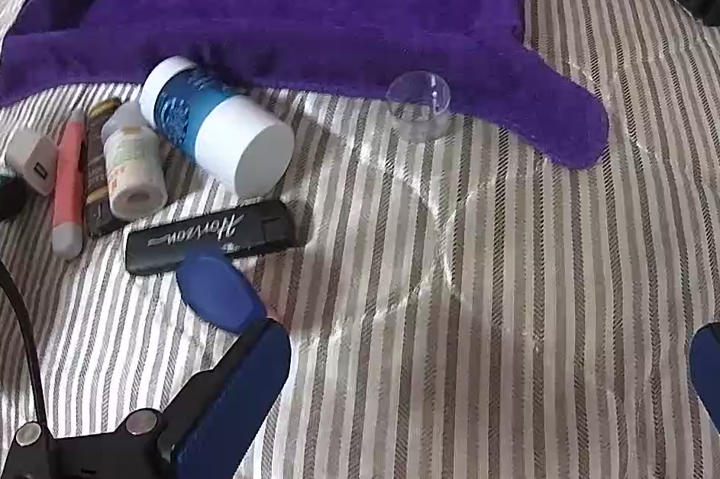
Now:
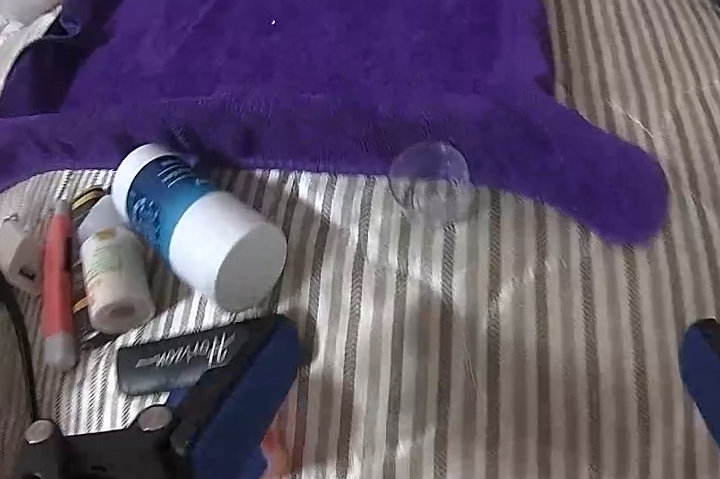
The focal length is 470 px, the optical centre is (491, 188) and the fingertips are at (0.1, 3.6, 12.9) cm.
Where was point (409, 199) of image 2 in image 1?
[398, 118]
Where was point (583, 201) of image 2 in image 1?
[540, 131]
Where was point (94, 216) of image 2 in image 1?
[118, 116]
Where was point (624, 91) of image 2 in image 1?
[581, 53]
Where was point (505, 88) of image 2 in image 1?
[486, 33]
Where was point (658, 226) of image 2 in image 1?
[599, 156]
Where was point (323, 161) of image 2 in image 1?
[327, 84]
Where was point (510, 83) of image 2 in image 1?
[491, 31]
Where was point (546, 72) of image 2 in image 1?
[520, 27]
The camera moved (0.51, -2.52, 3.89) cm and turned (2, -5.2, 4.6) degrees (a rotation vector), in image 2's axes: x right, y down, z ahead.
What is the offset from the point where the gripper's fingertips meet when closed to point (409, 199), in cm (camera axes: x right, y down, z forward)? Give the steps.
Same point in image 1: (398, 118)
Lens distortion: small
With the camera's turn undone = (398, 118) rotated by (-2, 5.2, -4.6) degrees = (437, 141)
Shift in y = 141 - 199 = -58 px
Pixels from centre = 141 - 188 = -47 px
Depth = (focal length · move down - pixels from centre · move ahead) / shift = (470 · (-2.52) - (-47) · 3.89) / (-58) = (-1184.4 - (-182.83)) / (-58) = -1001.57 / (-58) = 17.3 cm
Right of the camera = (x - centre x) · depth / focal length = (409 - 491) · 17.3 / 470 = -3.0 cm
Down from the camera = (y - centre y) · depth / focal length = (199 - 188) · 17.3 / 470 = 0.4 cm
From the fingertips = (right, down, depth) - fingertips = (-3.0, 0.4, 17.3) - (0.1, 3.6, 12.9) = (-3.1, -3.2, 4.4) cm
Between the fingers? no
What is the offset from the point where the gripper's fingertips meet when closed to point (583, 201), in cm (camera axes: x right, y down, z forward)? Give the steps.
Same point in image 1: (540, 131)
Lens distortion: small
With the camera's turn undone = (540, 131) rotated by (-2, 5.2, -4.6) degrees = (579, 141)
Shift in y = 141 - 201 = -60 px
Pixels from centre = 141 - 188 = -47 px
Depth = (focal length · move down - pixels from centre · move ahead) / shift = (470 · (-2.52) - (-47) · 3.89) / (-60) = (-1184.4 - (-182.83)) / (-60) = -1001.57 / (-60) = 16.7 cm
Right of the camera = (x - centre x) · depth / focal length = (583 - 491) · 16.7 / 470 = 3.3 cm
Down from the camera = (y - centre y) · depth / focal length = (201 - 188) · 16.7 / 470 = 0.5 cm
From the fingertips = (right, down, depth) - fingertips = (3.3, 0.5, 16.7) - (0.1, 3.6, 12.9) = (3.2, -3.1, 3.8) cm
Between the fingers? no
